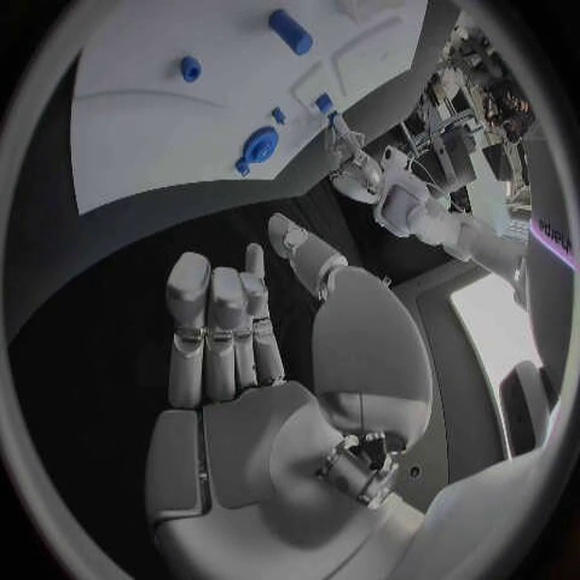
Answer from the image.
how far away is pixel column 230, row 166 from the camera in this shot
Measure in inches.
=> Looks like 9.0 inches.
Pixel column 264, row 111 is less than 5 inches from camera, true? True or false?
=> False
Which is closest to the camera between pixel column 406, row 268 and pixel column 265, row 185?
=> Pixel column 265, row 185 is in front.
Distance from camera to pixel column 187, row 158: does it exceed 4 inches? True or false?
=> True
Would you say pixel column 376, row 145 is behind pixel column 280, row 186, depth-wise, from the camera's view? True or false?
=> True
